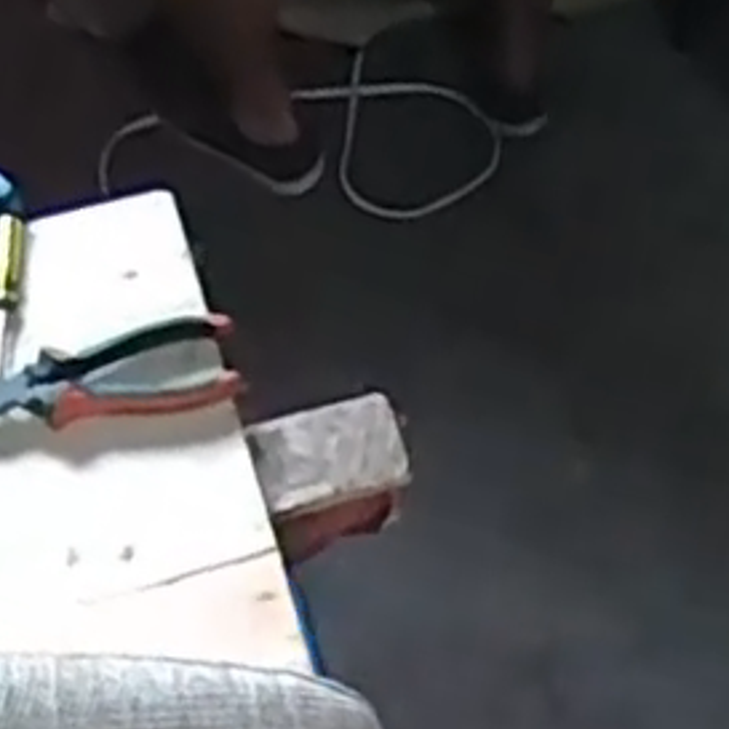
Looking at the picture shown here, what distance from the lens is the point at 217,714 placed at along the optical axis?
0.70 meters

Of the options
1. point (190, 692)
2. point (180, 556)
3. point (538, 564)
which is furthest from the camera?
point (538, 564)

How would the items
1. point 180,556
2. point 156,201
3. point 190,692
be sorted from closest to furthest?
point 190,692, point 180,556, point 156,201

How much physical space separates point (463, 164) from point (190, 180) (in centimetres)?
34.7

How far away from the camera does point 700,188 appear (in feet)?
5.21

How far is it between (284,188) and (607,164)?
1.313 ft

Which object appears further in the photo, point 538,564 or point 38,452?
point 538,564

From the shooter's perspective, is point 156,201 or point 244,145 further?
point 244,145

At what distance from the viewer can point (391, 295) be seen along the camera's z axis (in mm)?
1621

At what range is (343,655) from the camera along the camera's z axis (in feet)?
4.47

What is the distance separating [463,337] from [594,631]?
0.33 meters

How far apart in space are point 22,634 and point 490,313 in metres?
0.73

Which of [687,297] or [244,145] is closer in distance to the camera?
[687,297]

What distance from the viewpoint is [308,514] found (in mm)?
983

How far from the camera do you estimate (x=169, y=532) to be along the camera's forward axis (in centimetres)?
94.5

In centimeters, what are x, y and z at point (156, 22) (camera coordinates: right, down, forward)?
(-22.7, -37.6, 173.1)

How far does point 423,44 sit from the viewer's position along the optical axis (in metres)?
1.82

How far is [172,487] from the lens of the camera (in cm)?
96.5

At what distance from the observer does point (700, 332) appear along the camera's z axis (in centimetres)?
157.0

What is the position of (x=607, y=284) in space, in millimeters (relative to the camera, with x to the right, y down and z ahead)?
(252, -83, 1575)

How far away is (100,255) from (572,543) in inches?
24.21

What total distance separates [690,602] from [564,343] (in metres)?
0.29

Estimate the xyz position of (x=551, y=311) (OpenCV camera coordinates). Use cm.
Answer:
(19.2, -5.5, 156.2)
